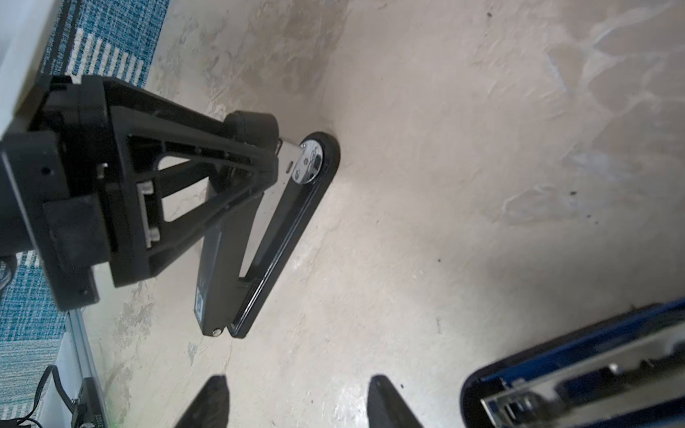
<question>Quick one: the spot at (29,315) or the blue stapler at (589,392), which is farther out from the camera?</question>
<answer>spot at (29,315)</answer>
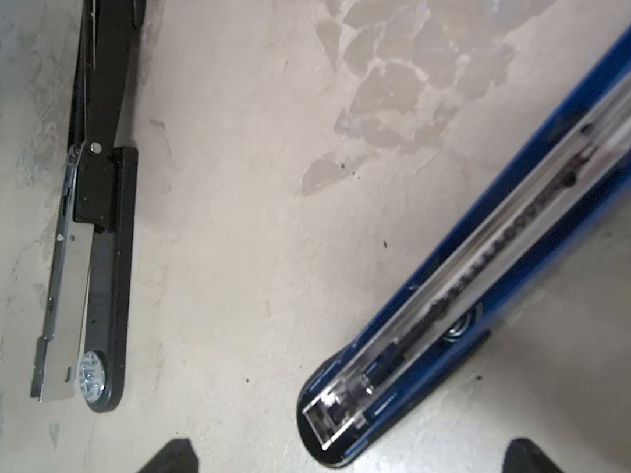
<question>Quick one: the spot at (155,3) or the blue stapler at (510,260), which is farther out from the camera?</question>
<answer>spot at (155,3)</answer>
